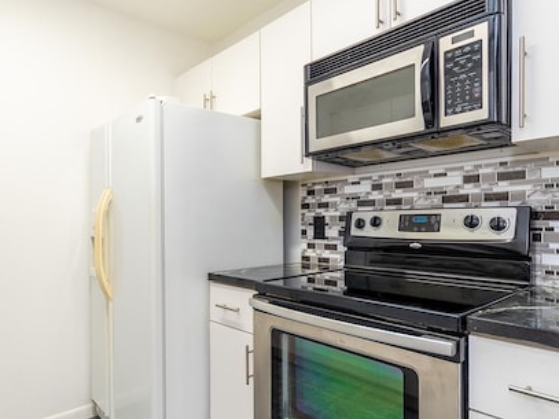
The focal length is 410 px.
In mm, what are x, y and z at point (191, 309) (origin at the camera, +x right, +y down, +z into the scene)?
(-395, 447, 1782)

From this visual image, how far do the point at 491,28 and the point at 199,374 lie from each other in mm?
1694

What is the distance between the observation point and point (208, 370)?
1.83 metres

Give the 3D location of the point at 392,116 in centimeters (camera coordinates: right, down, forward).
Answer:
(39, -33, 147)

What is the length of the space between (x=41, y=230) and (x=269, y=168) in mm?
1290

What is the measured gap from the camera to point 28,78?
212 centimetres

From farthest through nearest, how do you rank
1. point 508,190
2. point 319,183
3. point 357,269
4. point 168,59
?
point 168,59 → point 319,183 → point 357,269 → point 508,190

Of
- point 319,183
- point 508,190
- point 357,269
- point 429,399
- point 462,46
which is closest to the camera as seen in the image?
point 429,399

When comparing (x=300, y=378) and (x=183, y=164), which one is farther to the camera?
(x=183, y=164)

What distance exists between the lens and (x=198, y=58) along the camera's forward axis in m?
2.91

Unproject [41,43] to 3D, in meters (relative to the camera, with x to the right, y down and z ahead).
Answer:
(-1.30, -0.91, 2.18)

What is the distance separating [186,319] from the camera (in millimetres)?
1763

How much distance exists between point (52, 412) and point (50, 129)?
1555 mm

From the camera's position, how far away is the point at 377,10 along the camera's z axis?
5.03ft

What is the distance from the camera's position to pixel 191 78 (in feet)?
8.31

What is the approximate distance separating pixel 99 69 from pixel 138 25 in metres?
0.42

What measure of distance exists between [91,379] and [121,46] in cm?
201

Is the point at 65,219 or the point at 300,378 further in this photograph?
the point at 65,219

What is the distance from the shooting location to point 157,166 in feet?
5.47

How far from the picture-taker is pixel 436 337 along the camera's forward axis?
1.03 metres

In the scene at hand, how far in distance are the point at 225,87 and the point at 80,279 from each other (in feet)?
4.48

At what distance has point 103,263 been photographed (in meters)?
1.95

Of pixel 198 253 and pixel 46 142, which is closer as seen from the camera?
pixel 198 253
